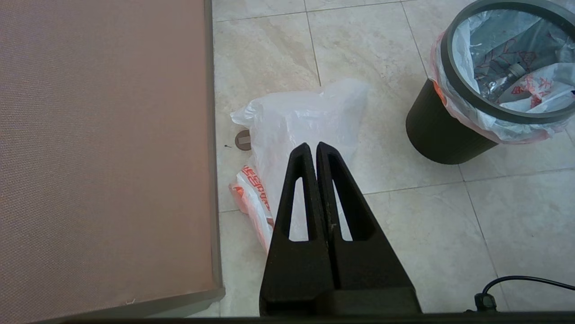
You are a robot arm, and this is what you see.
Comparing the spot at column 168, row 269 with the spot at column 429, row 209, the object at greater depth is the spot at column 429, row 209.
The spot at column 456, row 119 lies at roughly 22 inches from the camera.
The camera's distance to the spot at column 227, row 21 comes out to 37 inches.
Of the spot at column 302, row 118 and the spot at column 403, row 108, the one sitting further away is the spot at column 403, row 108.
Going straight from the spot at column 227, row 21 to the spot at column 168, row 269 covers 32 inches.
The spot at column 456, row 119 and the spot at column 403, row 108 are 10 inches apart.
